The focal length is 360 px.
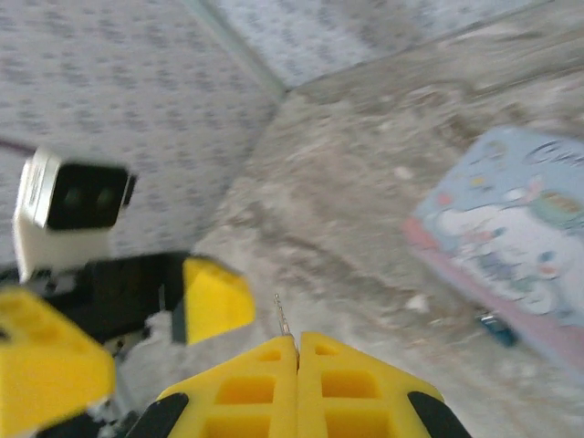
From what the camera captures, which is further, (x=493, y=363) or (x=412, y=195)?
(x=412, y=195)

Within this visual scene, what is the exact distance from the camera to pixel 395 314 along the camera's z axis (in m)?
0.352

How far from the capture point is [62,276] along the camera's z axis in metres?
0.199

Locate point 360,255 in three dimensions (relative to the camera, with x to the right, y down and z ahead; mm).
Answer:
(81, 44, 426)

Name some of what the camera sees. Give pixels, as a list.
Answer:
- padlock (497, 328)
- key (282, 315)

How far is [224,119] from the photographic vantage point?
85.2cm

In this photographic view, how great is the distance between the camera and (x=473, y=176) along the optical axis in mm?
286

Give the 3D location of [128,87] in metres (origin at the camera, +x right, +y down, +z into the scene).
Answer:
(-0.336, -0.270, 0.721)

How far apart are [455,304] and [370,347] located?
9.2 centimetres

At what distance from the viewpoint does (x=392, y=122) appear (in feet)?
1.718

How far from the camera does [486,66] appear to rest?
0.456m

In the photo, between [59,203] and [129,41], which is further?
[129,41]

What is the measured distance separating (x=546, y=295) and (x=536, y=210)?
60 mm

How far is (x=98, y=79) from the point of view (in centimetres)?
68.7

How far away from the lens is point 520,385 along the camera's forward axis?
0.254 m

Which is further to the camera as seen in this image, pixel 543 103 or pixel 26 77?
pixel 26 77

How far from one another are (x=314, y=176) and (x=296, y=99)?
313mm

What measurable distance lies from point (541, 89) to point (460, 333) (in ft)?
0.913
